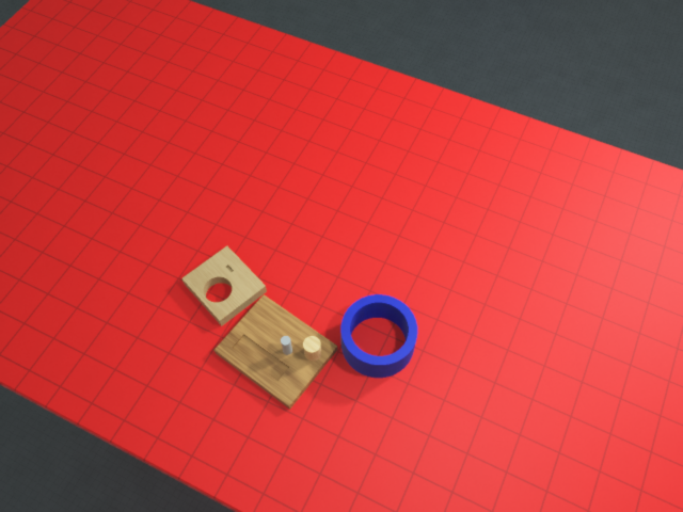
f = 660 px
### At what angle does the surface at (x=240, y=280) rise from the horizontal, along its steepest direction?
0 deg

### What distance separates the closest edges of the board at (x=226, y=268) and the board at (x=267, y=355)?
0.7 cm

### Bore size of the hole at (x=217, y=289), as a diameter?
4.0 cm

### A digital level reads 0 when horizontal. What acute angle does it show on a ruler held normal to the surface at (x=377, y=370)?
0 deg

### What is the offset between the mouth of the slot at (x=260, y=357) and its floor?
0.4 cm

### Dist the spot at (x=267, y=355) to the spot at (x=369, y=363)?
14.2 cm

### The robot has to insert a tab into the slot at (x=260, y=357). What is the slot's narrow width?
2.4 cm

